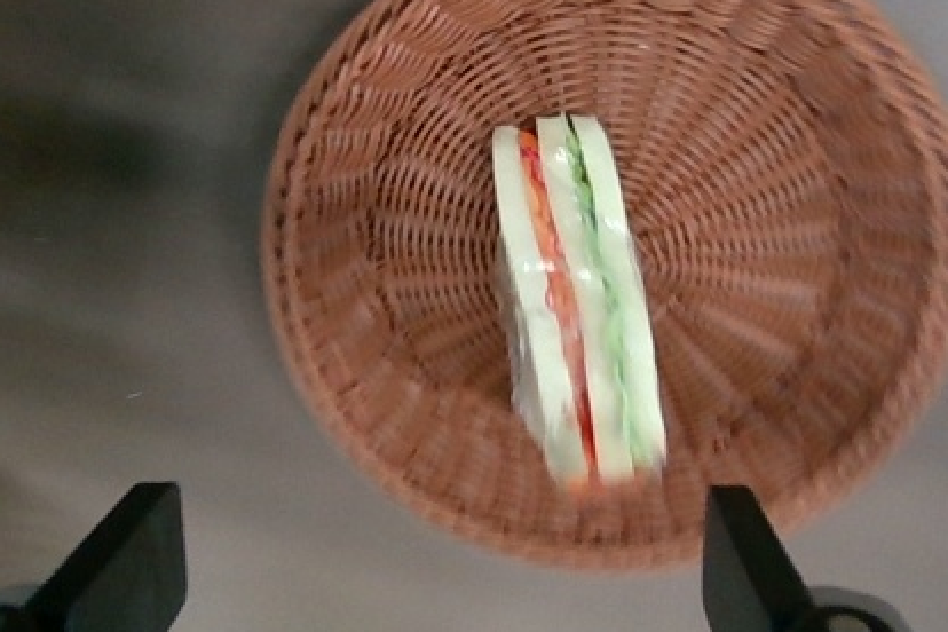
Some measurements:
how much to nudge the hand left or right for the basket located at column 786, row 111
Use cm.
13.1 centimeters to the right or so.
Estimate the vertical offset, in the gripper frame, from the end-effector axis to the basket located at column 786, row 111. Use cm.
You'd move 5.9 centimeters up.
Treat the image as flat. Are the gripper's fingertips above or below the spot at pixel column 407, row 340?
The gripper's fingertips appear below the spot at pixel column 407, row 340 in the image.
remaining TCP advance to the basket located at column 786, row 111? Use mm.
Around 237 millimeters forward.
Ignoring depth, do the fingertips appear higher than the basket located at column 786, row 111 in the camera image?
Nope.
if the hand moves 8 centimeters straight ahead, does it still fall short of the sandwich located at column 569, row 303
yep
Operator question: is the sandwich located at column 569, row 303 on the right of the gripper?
yep
